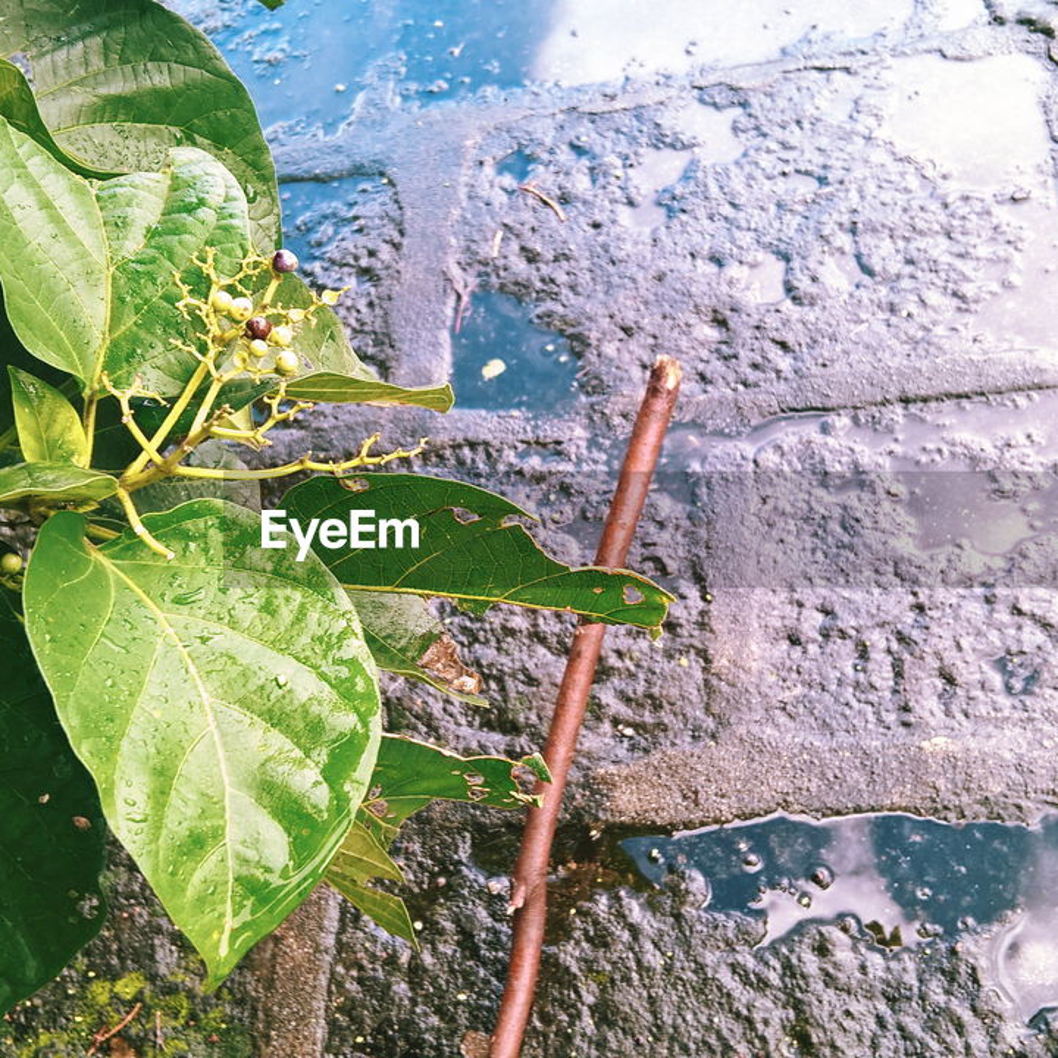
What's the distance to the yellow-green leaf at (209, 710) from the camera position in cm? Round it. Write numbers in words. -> Thirty-seven centimetres.
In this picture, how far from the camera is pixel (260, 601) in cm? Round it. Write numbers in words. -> Thirty-nine centimetres.
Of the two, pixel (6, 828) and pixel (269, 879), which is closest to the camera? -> Pixel (269, 879).
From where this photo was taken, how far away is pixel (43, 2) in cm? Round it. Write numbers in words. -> Forty-eight centimetres.
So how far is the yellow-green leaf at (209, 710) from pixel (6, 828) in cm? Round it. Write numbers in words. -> Nine centimetres.
